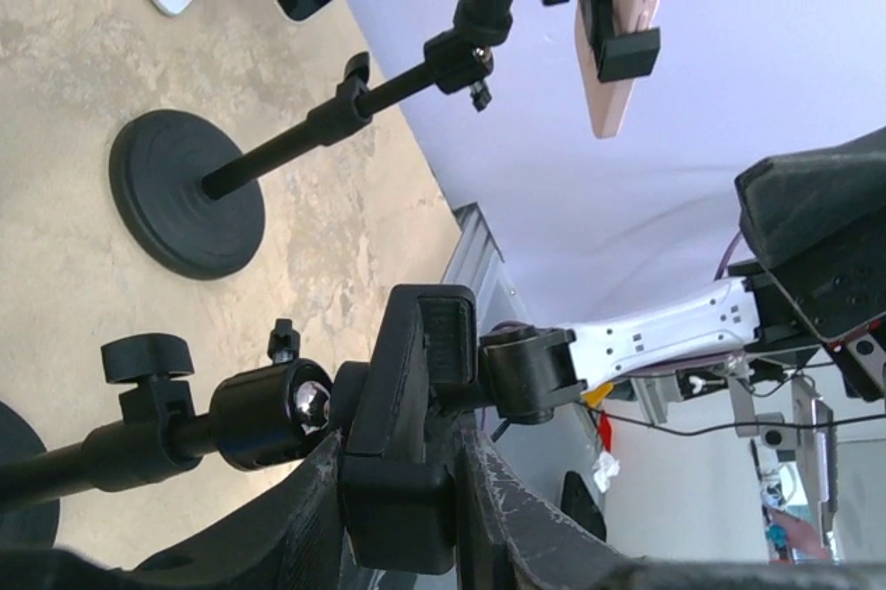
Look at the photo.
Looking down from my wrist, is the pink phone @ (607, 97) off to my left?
Nope.
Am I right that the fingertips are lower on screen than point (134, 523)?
Nope.
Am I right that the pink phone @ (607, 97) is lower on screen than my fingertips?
Nope.
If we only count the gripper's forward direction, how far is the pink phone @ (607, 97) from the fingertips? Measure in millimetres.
Roughly 199 millimetres.
